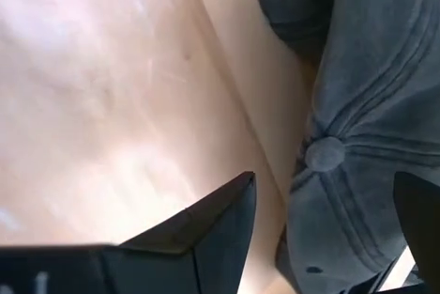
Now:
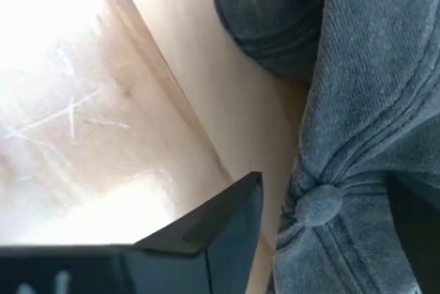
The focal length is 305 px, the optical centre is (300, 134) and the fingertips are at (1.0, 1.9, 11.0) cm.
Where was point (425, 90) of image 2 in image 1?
[411, 63]
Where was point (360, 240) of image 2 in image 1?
[360, 194]
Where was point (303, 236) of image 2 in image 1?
[311, 181]
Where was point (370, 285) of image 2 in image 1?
[364, 231]
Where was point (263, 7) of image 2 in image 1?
out of view
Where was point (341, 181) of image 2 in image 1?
[344, 137]
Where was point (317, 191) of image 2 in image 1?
[324, 141]
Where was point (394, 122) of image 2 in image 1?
[387, 88]
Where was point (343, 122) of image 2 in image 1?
[346, 84]
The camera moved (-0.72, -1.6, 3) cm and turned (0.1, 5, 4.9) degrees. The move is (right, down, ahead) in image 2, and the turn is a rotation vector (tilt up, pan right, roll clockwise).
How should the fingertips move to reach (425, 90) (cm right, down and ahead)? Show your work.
Match in image 1: (411, 63)
Lens distortion: small
Corrected for the turn = (411, 63) rotated by (-0.1, -5, -4.9) degrees = (376, 58)
Parallax in x = 376 - 425 = -49 px
Pixels from centre = 376 - 300 = 76 px
Depth = (focal length · move right - pixels from centre · move ahead) / parallax = (305 · (-0.72) - 76 · 3) / (-49) = (-219.6 - 228) / (-49) = -447.6 / (-49) = 9.1 cm
Right of the camera = (x - centre x) · depth / focal length = (425 - 300) · 9.1 / 305 = 3.7 cm
Down from the camera = (y - centre y) · depth / focal length = (90 - 134) · 9.1 / 305 = -1.3 cm
From the fingertips = (right, down, depth) - fingertips = (3.7, -1.3, 9.1) - (1.0, 1.9, 11.0) = (2.7, -3.2, -1.9) cm
Between the fingers? no
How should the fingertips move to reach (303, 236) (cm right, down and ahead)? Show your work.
Match in image 1: (311, 181)
Lens distortion: small
Corrected for the turn = (311, 181) rotated by (-0.1, -5, -4.9) degrees = (288, 182)
Parallax in y = 182 - 236 = -54 px
Pixels from centre = 182 - 134 = 48 px
Depth = (focal length · move down - pixels from centre · move ahead) / parallax = (305 · (-1.6) - 48 · 3) / (-54) = (-488 - 144) / (-54) = -632 / (-54) = 11.7 cm
Right of the camera = (x - centre x) · depth / focal length = (303 - 300) · 11.7 / 305 = 0.1 cm
Down from the camera = (y - centre y) · depth / focal length = (236 - 134) · 11.7 / 305 = 3.9 cm
From the fingertips = (right, down, depth) - fingertips = (0.1, 3.9, 11.7) - (1.0, 1.9, 11.0) = (-0.9, 2.0, 0.7) cm
Between the fingers? no
